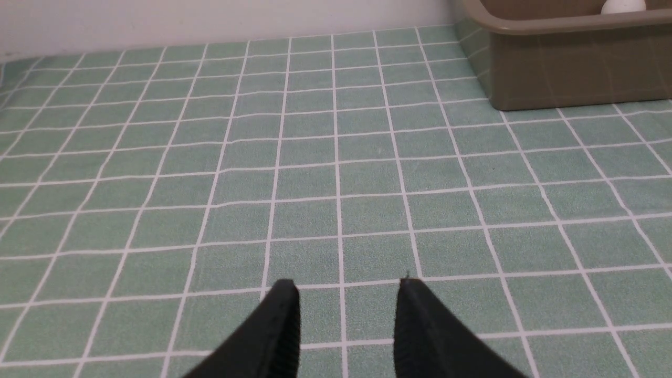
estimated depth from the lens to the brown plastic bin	358 millimetres
